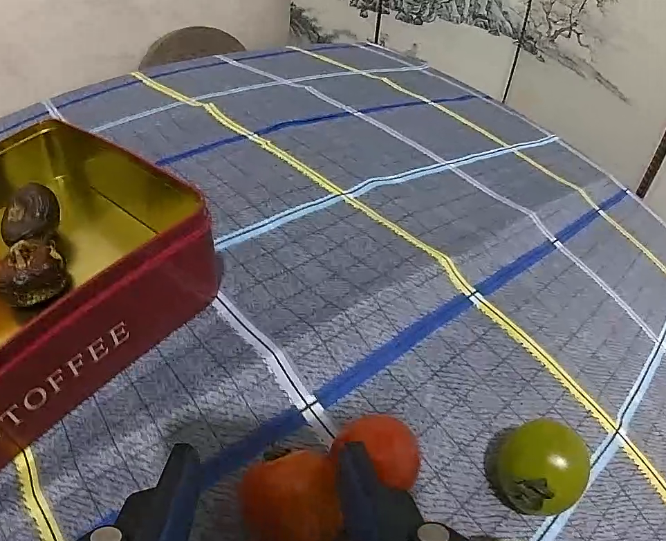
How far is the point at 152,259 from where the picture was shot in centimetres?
14.4

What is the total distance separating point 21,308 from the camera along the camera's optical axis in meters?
0.17

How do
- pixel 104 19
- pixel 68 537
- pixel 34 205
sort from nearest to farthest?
pixel 68 537 < pixel 34 205 < pixel 104 19

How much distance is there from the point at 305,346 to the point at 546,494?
0.11 meters

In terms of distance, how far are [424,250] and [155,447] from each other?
6.70 inches

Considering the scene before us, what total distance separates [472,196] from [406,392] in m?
0.18

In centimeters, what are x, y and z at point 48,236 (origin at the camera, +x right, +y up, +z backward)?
(-15.5, 2.5, -19.8)

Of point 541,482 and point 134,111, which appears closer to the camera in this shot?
point 541,482

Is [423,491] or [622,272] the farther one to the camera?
[622,272]

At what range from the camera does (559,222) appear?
0.29m

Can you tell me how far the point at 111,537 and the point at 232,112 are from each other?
13.60 inches

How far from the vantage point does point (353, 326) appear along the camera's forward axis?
18.7 cm

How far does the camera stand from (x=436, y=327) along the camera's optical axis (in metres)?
0.20

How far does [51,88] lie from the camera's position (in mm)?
1187

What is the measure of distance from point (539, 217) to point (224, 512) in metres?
0.28

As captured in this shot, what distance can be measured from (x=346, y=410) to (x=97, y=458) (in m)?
0.10

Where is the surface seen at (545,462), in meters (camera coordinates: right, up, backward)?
(0.076, -0.061, -0.123)

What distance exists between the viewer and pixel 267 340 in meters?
0.18

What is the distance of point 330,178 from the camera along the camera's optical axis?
278 mm

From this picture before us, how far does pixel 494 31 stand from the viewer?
92.6cm

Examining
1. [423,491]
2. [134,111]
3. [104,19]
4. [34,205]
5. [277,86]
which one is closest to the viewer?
[423,491]

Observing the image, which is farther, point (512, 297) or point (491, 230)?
point (491, 230)

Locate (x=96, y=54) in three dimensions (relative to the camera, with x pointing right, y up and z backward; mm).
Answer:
(-797, 827, -1227)
